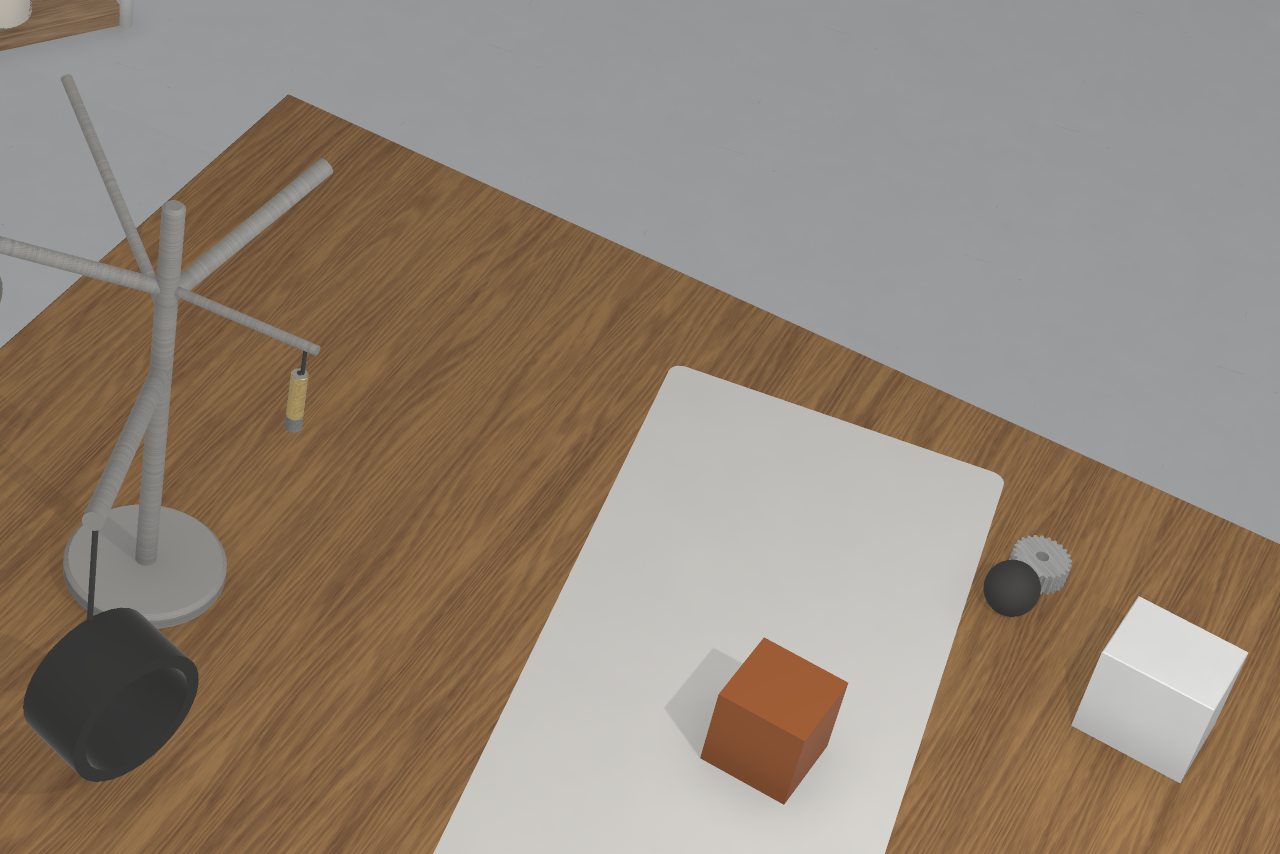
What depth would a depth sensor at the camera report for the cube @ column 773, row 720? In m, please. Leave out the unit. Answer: 1.8
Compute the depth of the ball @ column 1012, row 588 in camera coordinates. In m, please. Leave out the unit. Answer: 1.9
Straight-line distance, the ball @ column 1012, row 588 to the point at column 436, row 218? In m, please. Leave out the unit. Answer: 0.6
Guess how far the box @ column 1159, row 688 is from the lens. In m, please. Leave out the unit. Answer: 1.8
